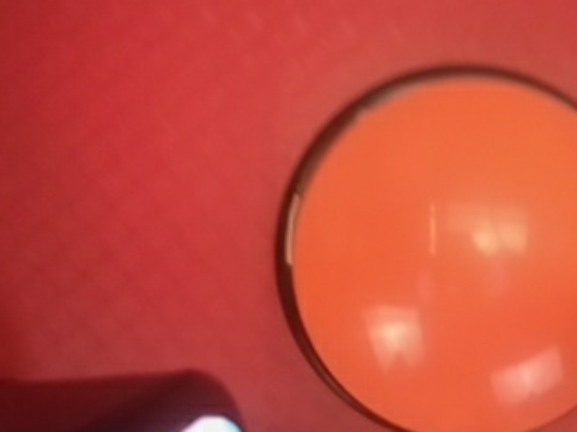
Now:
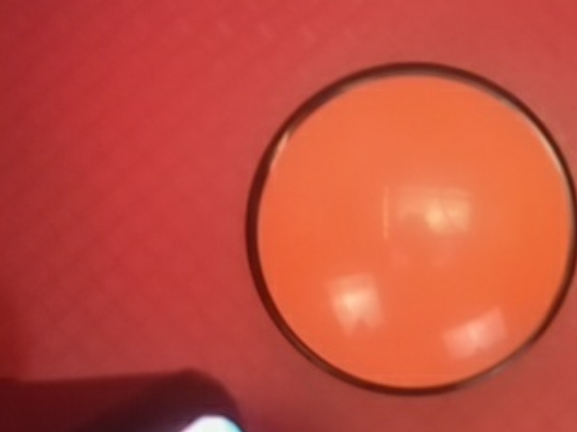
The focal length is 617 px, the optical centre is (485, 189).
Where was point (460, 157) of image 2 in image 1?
[524, 173]
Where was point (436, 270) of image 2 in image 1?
[494, 304]
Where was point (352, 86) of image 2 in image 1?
[401, 90]
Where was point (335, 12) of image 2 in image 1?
[379, 7]
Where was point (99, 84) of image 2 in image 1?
[114, 81]
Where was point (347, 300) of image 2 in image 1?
[385, 332]
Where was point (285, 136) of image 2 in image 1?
[324, 145]
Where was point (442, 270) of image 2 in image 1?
[500, 304]
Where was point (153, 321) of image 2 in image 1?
[166, 347]
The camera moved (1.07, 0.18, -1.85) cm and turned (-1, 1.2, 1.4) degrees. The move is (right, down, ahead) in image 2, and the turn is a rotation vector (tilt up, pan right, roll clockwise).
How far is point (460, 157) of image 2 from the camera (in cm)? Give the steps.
Same point in image 1: (524, 173)
Lens distortion: small
With the camera's turn undone = (524, 173) rotated by (1, -1.2, -1.4) degrees = (511, 161)
Shift in x = 511 − 460 = 51 px
Pixels from centre = 511 − 485 = 26 px
Depth = (focal length × move right − pixels from centre × move ahead) / shift = (617 × 1.07 − 26 × (-1.85)) / 51 = (660.19 − (-48.1)) / 51 = 708.29 / 51 = 13.9 cm
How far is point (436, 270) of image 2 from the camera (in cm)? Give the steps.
Same point in image 1: (494, 304)
Lens distortion: small
With the camera's turn undone = (494, 304) rotated by (1, -1.2, -1.4) degrees = (484, 293)
Shift in x = 484 − 436 = 48 px
Pixels from centre = 484 − 485 = -1 px
Depth = (focal length × move right − pixels from centre × move ahead) / shift = (617 × 1.07 − (-1) × (-1.85)) / 48 = (660.19 − 1.85) / 48 = 658.34 / 48 = 13.7 cm
